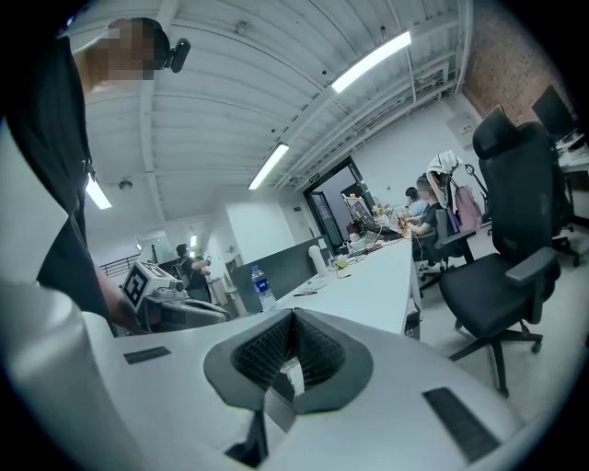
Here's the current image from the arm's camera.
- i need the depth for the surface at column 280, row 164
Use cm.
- about 287.5 cm
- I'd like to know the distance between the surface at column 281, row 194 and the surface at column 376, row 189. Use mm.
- about 2422 mm
